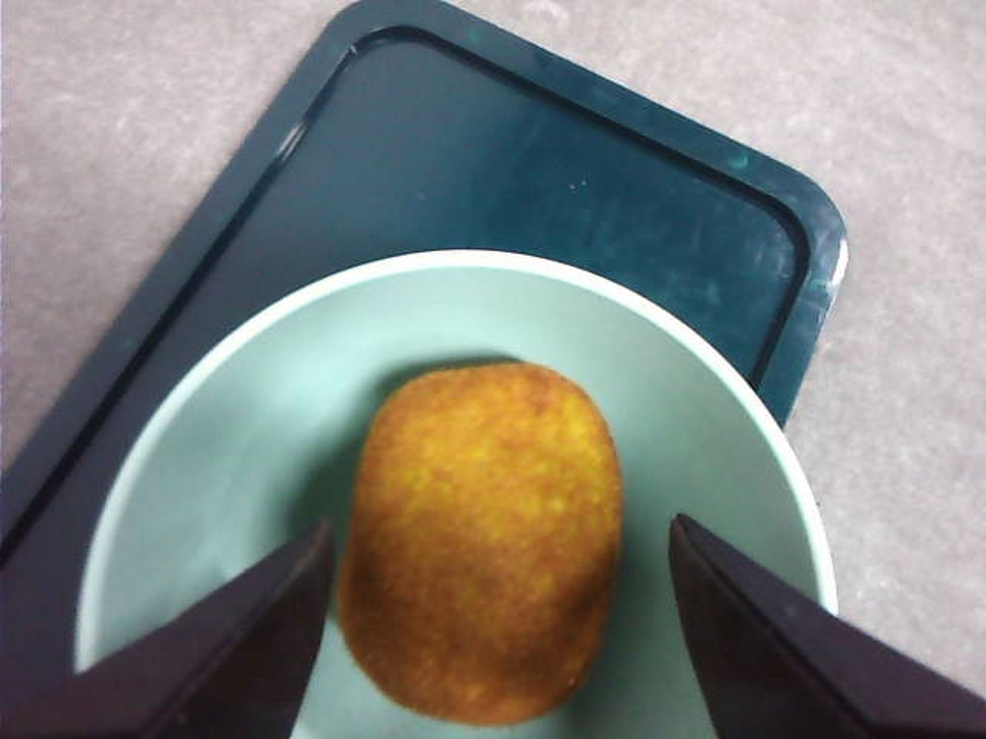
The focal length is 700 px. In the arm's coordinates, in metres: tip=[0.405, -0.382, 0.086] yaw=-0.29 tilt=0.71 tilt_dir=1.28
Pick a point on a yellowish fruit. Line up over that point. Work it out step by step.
Yellowish fruit: pixel (481, 542)
Going straight down, the gripper lands at: (510, 543)
Gap right in the image ≈ -0.005 m
Gap up in the image ≈ 0.000 m
Image right, in the arm's axes = (cos(yaw), sin(yaw)) = (cos(-0.29), sin(-0.29)) = (0.958, -0.286)
Image up, in the arm's axes = (-sin(yaw), cos(yaw)) = (0.286, 0.958)
Move = gap right * image right + gap up * image up = -0.005 * (0.958, -0.286) + 0.000 * (0.286, 0.958) = (-0.005, 0.001) m
Goal = tip + move = (0.405, -0.382) + (-0.005, 0.001) = (0.400, -0.381) m
Distance to move = sqrt((-0.005)^2 + 0.001^2) = 0.005 m
Already lined up (within 0.02 m)? 0.005 < 0.02, so yes
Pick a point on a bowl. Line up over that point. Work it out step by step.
Bowl: pixel (694, 417)
Going straight down, the gripper lands at: (510, 543)
Gap right in the image ≈ 0.036 m
Gap up in the image ≈ 0.023 m
Image right, in the arm's axes = (cos(yaw), sin(yaw)) = (cos(-0.29), sin(-0.29)) = (0.958, -0.286)
Image up, in the arm's axes = (-sin(yaw), cos(yaw)) = (0.286, 0.958)
Move = gap right * image right + gap up * image up = 0.036 * (0.958, -0.286) + 0.023 * (0.286, 0.958) = (0.041, 0.012) m
Goal = tip + move = (0.405, -0.382) + (0.041, 0.012) = (0.446, -0.370) m
Distance to move = sqrt(0.041^2 + 0.012^2) = 0.043 m
Already lined up (within 0.02 m)? 0.043 >= 0.02, so no
